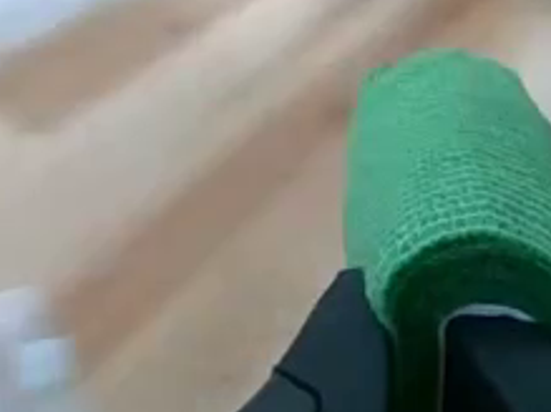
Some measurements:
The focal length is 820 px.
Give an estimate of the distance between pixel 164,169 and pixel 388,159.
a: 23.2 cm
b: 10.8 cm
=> a
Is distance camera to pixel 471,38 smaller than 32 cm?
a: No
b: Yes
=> a
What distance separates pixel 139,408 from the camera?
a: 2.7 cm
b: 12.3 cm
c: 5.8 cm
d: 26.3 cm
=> d
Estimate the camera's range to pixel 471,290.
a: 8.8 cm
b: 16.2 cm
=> a
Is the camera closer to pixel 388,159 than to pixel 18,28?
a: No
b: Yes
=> b
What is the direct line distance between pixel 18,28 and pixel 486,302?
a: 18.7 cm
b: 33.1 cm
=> b
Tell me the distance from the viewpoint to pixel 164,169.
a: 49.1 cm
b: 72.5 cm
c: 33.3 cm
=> c
